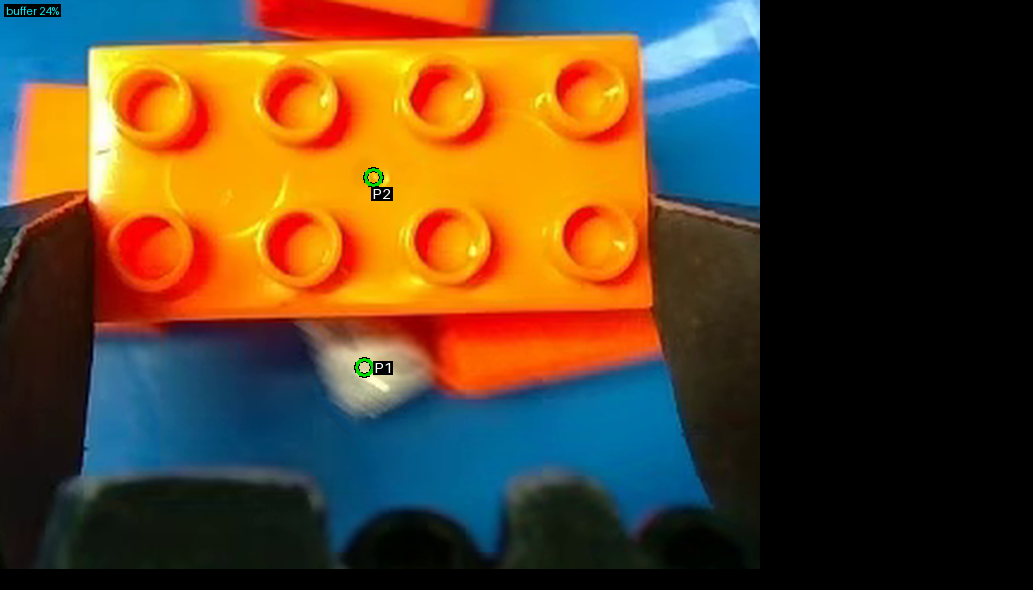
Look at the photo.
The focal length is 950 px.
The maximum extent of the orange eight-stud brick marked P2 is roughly 59 mm.
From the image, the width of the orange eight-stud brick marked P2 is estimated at 29 mm.
